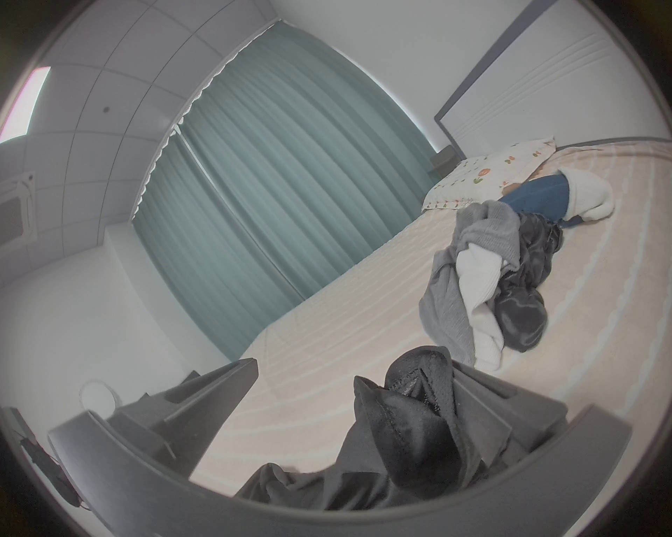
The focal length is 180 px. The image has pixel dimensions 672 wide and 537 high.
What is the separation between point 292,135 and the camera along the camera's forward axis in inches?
50.97

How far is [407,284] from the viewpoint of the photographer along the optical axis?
0.508 meters

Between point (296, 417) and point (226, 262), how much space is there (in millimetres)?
1805

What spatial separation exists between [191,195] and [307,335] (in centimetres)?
198.7

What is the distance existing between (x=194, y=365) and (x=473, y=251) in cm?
280.3

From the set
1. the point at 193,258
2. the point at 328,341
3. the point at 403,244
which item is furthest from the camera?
the point at 193,258

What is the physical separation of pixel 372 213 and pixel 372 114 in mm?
834

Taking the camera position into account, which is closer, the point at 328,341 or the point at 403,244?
the point at 328,341

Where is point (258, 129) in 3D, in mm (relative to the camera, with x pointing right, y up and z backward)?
(-688, 1249, -1301)

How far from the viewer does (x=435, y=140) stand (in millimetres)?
1084

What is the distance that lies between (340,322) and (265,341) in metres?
0.738

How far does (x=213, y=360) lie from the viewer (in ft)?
6.608

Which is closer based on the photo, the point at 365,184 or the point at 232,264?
the point at 365,184

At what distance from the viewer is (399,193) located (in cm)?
134.9

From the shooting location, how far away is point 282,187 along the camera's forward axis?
1445 millimetres

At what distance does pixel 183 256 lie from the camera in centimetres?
180.4

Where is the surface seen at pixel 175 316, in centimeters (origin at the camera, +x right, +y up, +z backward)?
(-212.4, -63.6, -189.1)

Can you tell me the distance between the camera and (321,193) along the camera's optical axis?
142.5 cm

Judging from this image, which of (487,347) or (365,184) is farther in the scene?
(365,184)

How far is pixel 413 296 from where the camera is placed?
433 millimetres

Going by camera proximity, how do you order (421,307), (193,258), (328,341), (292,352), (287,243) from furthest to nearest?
1. (193,258)
2. (287,243)
3. (292,352)
4. (328,341)
5. (421,307)

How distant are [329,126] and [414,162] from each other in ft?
2.463

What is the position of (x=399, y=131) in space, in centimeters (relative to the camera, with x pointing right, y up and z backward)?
(51.8, 110.5, -119.3)
